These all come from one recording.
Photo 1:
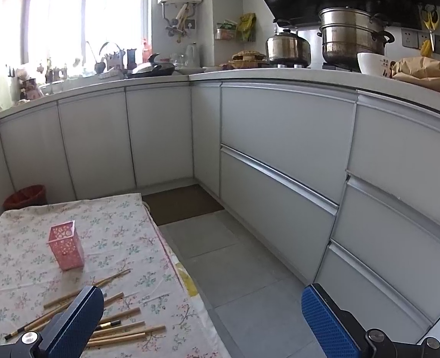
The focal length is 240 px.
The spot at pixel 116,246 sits 59.0 centimetres from the camera.
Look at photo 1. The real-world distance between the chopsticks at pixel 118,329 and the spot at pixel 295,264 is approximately 69.0 centimetres.
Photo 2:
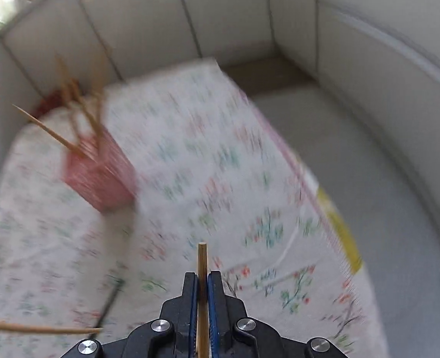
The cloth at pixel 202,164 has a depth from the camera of 34.8 centimetres.
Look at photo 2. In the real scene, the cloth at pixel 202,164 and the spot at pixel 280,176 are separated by 11.4 centimetres, point to point.
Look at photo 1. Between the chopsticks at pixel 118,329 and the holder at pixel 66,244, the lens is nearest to the chopsticks.
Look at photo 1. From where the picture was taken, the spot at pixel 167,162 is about 151.5 centimetres away.
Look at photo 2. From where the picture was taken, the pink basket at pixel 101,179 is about 28.3 centimetres away.
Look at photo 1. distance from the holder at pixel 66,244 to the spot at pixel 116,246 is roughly 15.2 centimetres
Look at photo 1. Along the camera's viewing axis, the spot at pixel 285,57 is 100.3 centimetres out.
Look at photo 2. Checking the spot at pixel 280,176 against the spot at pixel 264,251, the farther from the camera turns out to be the spot at pixel 280,176.
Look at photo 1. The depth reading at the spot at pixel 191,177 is 164.7 centimetres.
